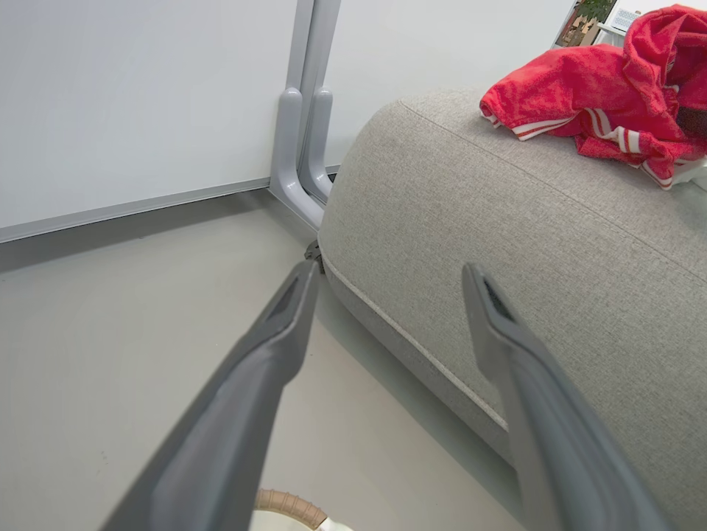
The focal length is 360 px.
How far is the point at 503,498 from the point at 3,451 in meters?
0.506

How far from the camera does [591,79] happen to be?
10.70 inches

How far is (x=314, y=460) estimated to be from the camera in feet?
1.288

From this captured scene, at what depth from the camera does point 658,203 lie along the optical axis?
269mm

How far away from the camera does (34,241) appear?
1.662 feet

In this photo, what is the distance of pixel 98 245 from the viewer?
531 mm

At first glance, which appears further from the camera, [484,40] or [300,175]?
[484,40]

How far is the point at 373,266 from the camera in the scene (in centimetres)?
40.1

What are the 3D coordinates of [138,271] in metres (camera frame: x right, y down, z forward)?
(-0.297, 0.007, 0.517)

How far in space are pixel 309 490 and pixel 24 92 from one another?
48.8 centimetres

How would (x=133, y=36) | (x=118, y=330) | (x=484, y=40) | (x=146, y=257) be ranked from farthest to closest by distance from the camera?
1. (x=484, y=40)
2. (x=146, y=257)
3. (x=118, y=330)
4. (x=133, y=36)

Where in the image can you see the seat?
(502, 276)

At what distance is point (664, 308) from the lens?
0.786 feet

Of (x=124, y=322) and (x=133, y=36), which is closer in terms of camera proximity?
(x=133, y=36)

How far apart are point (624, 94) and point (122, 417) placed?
21.63 inches

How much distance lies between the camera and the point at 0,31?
0.314 m

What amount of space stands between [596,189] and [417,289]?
7.16 inches

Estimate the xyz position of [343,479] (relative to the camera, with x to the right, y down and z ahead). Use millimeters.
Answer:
(-10, 226, 386)
